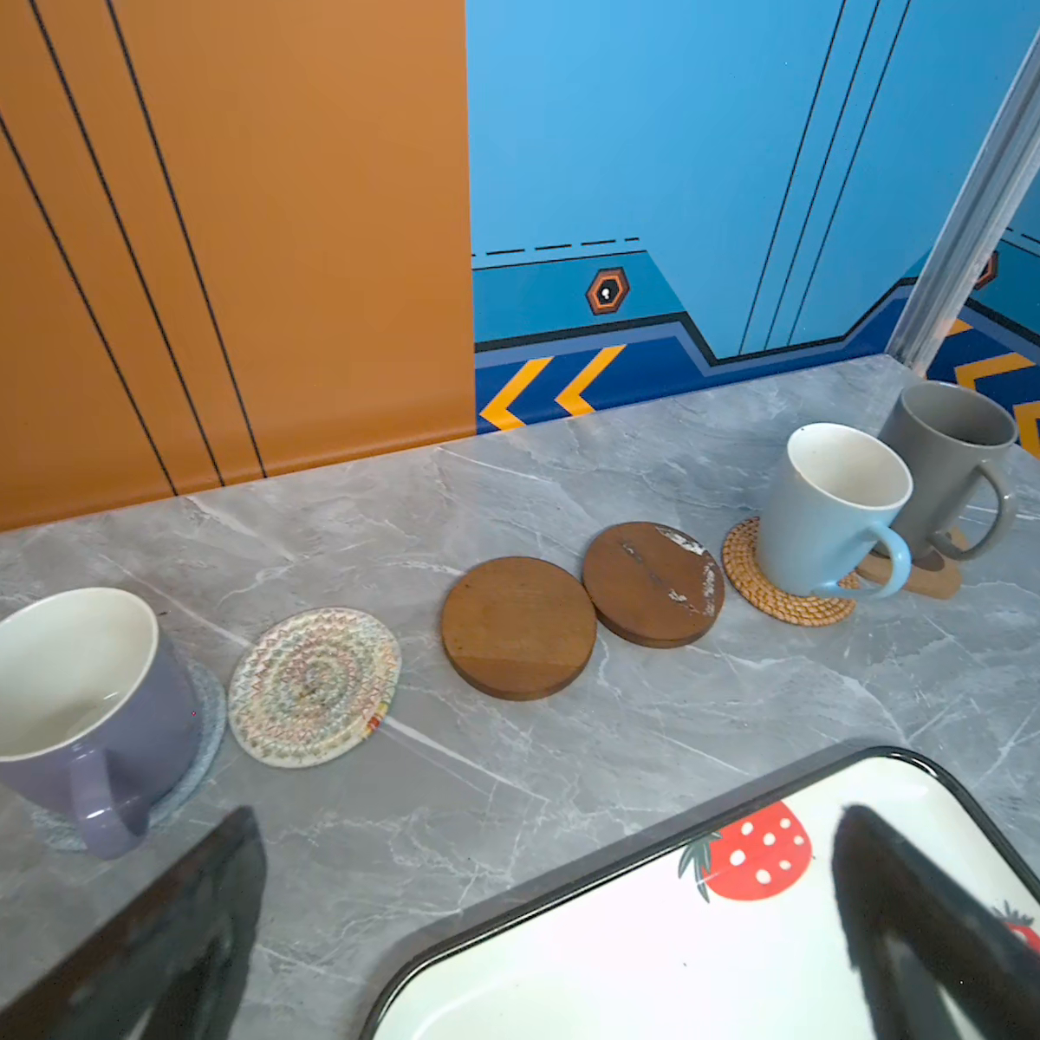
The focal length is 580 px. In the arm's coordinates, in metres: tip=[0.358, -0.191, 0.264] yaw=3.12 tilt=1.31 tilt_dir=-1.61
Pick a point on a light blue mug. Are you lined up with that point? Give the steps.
Light blue mug: at (817, 547)
Going straight down, the gripper lands: below the picture
Error right in the picture: about 0.203 m
Error up in the picture: about 0.246 m
Picture right, in the arm's axes = (cos(yaw), sin(yaw)) = (cos(3.12), sin(3.12)) = (-1.000, 0.022)
Picture up, in the arm's axes = (-sin(yaw), cos(yaw)) = (-0.022, -1.000)
Move = error right * picture right + error up * picture up = 0.203 * (-1.000, 0.022) + 0.246 * (-0.022, -1.000) = (-0.208, -0.242) m
Goal = tip + move = (0.358, -0.191) + (-0.208, -0.242) = (0.150, -0.433) m
Length of the move = sqrt((-0.208)^2 + (-0.242)^2) = 0.319 m
Lined up (within 0.02 m)? 0.319 >= 0.02, so no
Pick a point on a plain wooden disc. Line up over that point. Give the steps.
Plain wooden disc: at (516, 619)
Going straight down, the gripper lands: below the picture
Error right in the picture: about -0.001 m
Error up in the picture: about 0.222 m
Picture right, in the arm's axes = (cos(yaw), sin(yaw)) = (cos(3.12), sin(3.12)) = (-1.000, 0.022)
Picture up, in the arm's axes = (-sin(yaw), cos(yaw)) = (-0.022, -1.000)
Move = error right * picture right + error up * picture up = -0.001 * (-1.000, 0.022) + 0.222 * (-0.022, -1.000) = (-0.004, -0.222) m
Goal = tip + move = (0.358, -0.191) + (-0.004, -0.222) = (0.354, -0.413) m
Length of the move = sqrt((-0.004)^2 + (-0.222)^2) = 0.222 m
Lined up to begin with (within 0.02 m)? 0.222 >= 0.02, so no
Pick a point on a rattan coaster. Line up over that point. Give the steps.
Rattan coaster: at (811, 612)
Going straight down, the gripper lands: below the picture
Error right in the picture: about 0.224 m
Error up in the picture: about 0.245 m
Picture right, in the arm's axes = (cos(yaw), sin(yaw)) = (cos(3.12), sin(3.12)) = (-1.000, 0.022)
Picture up, in the arm's axes = (-sin(yaw), cos(yaw)) = (-0.022, -1.000)
Move = error right * picture right + error up * picture up = 0.224 * (-1.000, 0.022) + 0.245 * (-0.022, -1.000) = (-0.229, -0.240) m
Goal = tip + move = (0.358, -0.191) + (-0.229, -0.240) = (0.129, -0.431) m
Length of the move = sqrt((-0.229)^2 + (-0.240)^2) = 0.332 m
Lined up to begin with (within 0.02 m)? 0.332 >= 0.02, so no
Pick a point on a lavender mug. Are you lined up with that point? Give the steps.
Lavender mug: at (66, 698)
Going straight down, the gripper lands: below the picture
Error right in the picture: about -0.248 m
Error up in the picture: about 0.142 m
Picture right, in the arm's axes = (cos(yaw), sin(yaw)) = (cos(3.12), sin(3.12)) = (-1.000, 0.022)
Picture up, in the arm's axes = (-sin(yaw), cos(yaw)) = (-0.022, -1.000)
Move = error right * picture right + error up * picture up = -0.248 * (-1.000, 0.022) + 0.142 * (-0.022, -1.000) = (0.245, -0.147) m
Goal = tip + move = (0.358, -0.191) + (0.245, -0.147) = (0.603, -0.338) m
Length of the move = sqrt(0.245^2 + (-0.147)^2) = 0.286 m
Lined up (within 0.02 m)? 0.286 >= 0.02, so no
